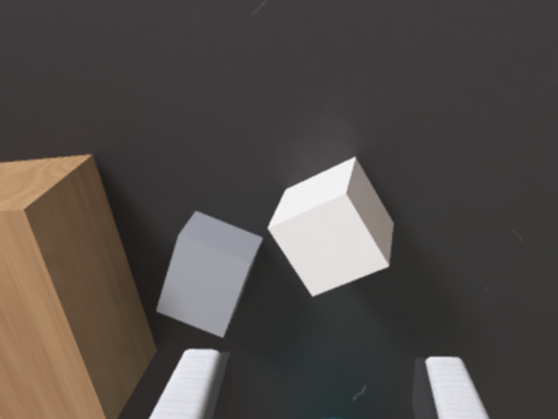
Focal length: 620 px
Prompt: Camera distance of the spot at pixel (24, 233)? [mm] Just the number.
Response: 211

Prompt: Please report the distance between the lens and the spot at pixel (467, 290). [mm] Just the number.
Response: 238

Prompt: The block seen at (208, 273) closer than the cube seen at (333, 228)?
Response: nope

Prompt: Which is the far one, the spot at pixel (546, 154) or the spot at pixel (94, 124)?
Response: spot at pixel (94, 124)

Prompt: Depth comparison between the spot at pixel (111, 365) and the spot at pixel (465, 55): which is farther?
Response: spot at pixel (111, 365)

